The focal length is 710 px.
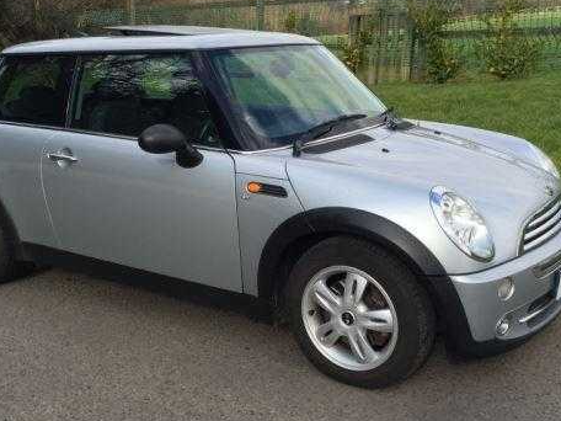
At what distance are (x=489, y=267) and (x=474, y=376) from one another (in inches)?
27.0

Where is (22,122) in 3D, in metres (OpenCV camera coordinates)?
(-1.56, -0.53, 4.33)

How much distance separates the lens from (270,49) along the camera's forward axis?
398 centimetres

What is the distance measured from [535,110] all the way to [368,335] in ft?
18.6

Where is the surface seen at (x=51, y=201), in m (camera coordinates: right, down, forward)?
(-1.33, -0.05, 4.14)

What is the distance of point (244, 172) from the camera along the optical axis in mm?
3349

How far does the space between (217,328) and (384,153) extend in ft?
4.47

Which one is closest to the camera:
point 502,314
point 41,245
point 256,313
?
point 502,314

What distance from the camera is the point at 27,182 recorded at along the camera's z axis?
13.9 feet

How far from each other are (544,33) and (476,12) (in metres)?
1.06

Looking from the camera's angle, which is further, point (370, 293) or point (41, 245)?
point (41, 245)

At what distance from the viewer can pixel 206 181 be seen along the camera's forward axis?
3.44 meters

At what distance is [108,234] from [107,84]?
0.84 m

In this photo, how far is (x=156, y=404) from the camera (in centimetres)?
319

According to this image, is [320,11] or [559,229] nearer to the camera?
[559,229]

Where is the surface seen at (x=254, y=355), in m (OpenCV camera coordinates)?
(-0.13, 0.73, 3.64)

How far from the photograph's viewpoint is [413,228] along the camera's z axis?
9.64ft

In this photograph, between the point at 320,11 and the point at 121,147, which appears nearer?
the point at 121,147

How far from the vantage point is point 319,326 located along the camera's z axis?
10.8 feet

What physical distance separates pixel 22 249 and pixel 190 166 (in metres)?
1.56

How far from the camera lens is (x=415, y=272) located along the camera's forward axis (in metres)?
2.96

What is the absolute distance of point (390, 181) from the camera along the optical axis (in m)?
3.11

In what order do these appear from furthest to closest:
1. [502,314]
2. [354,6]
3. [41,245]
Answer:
[354,6], [41,245], [502,314]
